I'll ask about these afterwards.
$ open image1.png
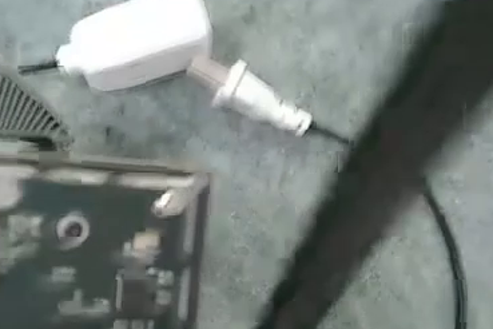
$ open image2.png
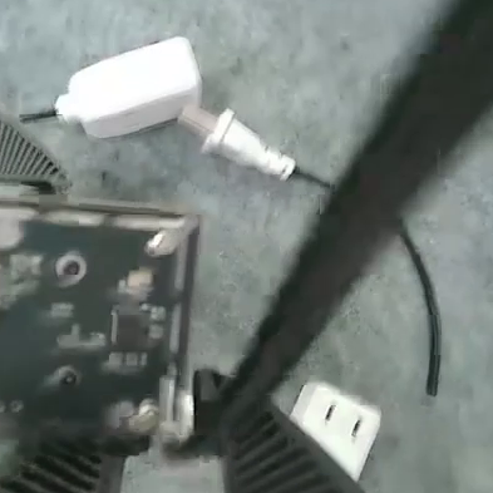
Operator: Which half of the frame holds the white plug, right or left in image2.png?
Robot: Left.
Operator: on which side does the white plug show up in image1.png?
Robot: Left.
